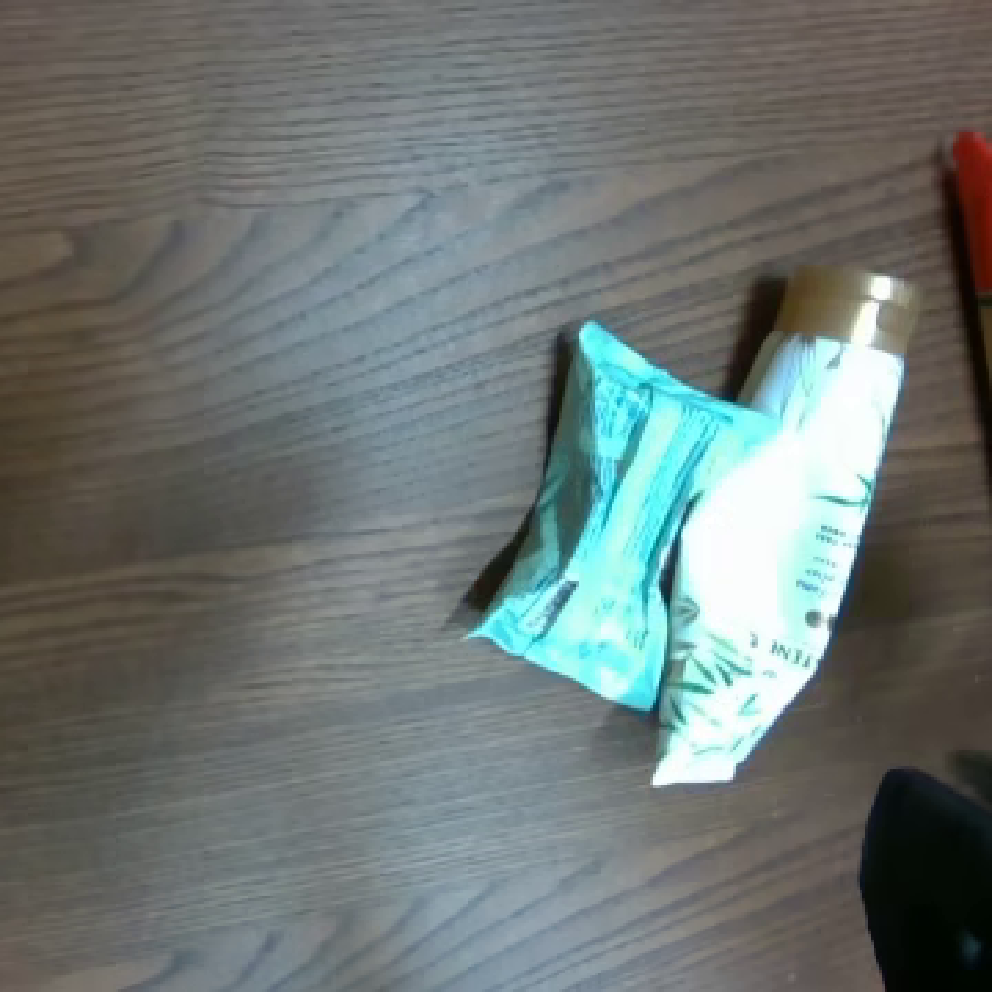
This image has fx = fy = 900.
For this frame, decide whether the end effector is aligned with the teal packet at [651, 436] to within 1.8 in. True or false?

False

If the end effector travels 16 in straight along where it's pointed, does it stop short of the teal packet? True or false?

False

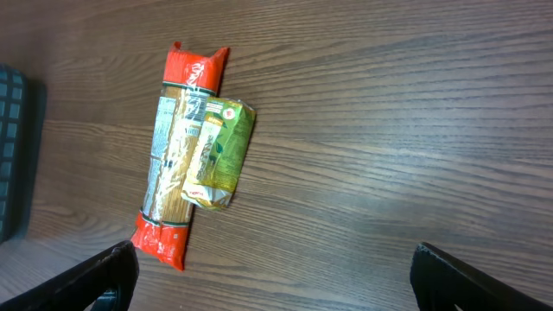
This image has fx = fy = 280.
For this frame, decide whether the end effector is aligned with the packet at [219, 151] to within 1.8 in. True or false?

False

If the end effector travels 5 in straight along where it's pointed, does it stop short of the packet at [219, 151]? True or false?

True

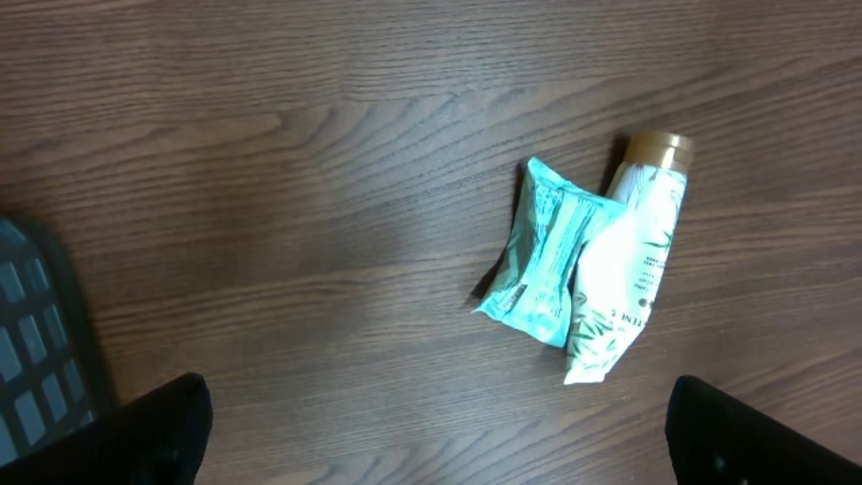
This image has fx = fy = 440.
For this frame, decide whether the end effector is aligned with the teal packet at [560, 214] to within 2 in. True or false?

False

If the end effector travels 7 in straight along where it's pointed, does it stop short of the teal packet? True or false?

True

